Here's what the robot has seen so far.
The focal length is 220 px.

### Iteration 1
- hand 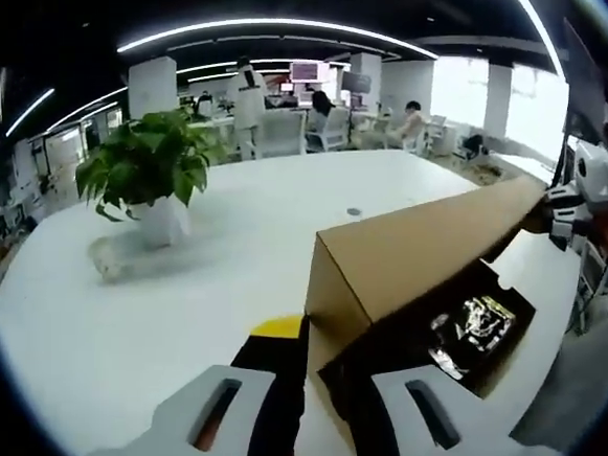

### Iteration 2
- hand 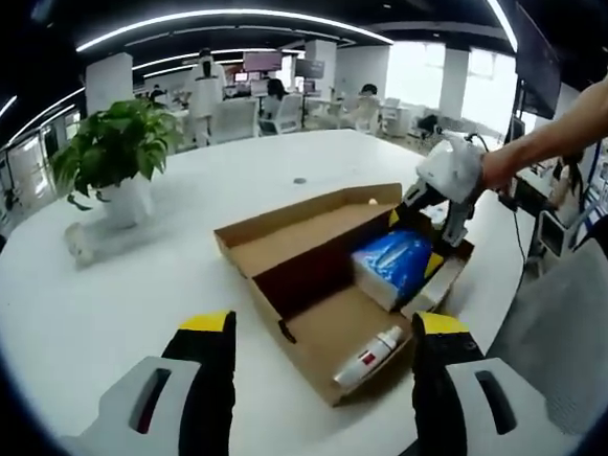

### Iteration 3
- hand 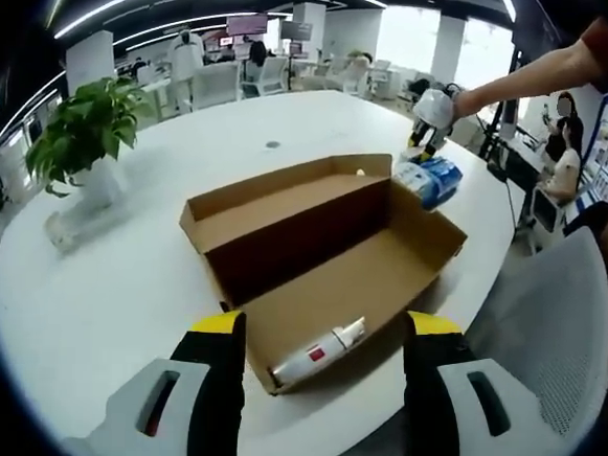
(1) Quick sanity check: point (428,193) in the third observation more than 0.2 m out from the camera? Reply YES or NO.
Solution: YES
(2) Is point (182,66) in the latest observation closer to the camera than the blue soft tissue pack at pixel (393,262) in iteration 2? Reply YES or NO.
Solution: NO
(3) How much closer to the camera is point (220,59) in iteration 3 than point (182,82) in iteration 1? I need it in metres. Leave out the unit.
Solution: 1.20
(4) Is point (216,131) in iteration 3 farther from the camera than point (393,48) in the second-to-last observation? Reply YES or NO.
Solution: NO
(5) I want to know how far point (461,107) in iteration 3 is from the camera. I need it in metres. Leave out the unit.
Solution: 0.32
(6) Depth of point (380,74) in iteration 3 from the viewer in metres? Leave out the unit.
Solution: 3.65
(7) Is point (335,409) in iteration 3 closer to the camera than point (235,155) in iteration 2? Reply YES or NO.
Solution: YES
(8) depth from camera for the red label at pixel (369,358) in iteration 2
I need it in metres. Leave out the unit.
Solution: 0.21
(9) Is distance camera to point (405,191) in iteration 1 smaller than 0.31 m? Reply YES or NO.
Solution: NO
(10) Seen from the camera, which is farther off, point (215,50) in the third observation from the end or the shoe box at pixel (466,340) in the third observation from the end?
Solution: point (215,50) in the third observation from the end
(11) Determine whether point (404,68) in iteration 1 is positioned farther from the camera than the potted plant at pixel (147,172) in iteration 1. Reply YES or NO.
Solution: YES
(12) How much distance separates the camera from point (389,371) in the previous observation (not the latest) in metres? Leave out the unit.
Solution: 0.22
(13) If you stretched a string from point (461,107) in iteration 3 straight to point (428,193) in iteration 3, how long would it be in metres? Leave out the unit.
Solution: 0.21
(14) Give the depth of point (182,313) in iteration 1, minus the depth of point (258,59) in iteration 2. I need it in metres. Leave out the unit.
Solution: -2.21
